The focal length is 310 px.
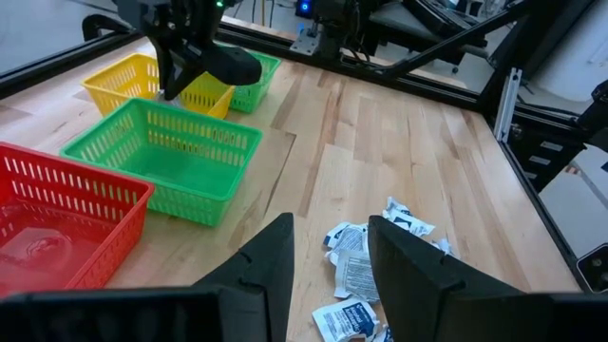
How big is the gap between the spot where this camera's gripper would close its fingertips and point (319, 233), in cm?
30.6

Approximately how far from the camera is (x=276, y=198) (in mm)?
440

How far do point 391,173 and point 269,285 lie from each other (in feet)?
1.656

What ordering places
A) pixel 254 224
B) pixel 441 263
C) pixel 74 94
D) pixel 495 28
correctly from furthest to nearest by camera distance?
pixel 495 28, pixel 74 94, pixel 254 224, pixel 441 263

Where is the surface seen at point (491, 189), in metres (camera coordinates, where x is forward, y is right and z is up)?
(0.572, 0.345, -0.028)

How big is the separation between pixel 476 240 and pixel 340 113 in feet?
1.176

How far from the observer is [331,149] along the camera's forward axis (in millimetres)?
554

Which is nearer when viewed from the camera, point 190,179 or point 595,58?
point 190,179

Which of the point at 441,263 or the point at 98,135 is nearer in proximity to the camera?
the point at 441,263

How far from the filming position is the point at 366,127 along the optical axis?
0.642m

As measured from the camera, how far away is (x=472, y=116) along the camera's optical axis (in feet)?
2.701

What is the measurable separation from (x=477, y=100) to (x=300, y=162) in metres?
0.550

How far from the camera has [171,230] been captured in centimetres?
35.7

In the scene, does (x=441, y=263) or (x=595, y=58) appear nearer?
(x=441, y=263)

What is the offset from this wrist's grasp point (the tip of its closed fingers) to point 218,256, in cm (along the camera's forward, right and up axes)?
(23.6, -11.0, -7.3)

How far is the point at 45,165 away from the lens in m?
0.303

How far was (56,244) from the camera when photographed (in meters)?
0.315

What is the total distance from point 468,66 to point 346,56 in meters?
0.352

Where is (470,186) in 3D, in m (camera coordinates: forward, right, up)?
(0.564, 0.301, -0.022)

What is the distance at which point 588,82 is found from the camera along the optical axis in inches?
116.39

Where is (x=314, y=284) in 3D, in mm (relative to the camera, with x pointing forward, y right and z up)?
(349, 9, -125)

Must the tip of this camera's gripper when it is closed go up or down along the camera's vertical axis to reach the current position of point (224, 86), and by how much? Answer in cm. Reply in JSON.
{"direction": "up", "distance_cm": 16.6}

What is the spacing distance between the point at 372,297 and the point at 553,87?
3.985m

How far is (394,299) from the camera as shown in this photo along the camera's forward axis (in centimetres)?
8.3

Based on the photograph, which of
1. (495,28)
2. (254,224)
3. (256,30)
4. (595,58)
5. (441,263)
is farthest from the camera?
(595,58)

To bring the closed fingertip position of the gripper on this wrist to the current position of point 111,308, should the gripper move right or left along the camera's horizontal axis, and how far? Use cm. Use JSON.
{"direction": "left", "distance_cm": 3.3}

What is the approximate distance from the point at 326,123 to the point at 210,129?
0.870 feet
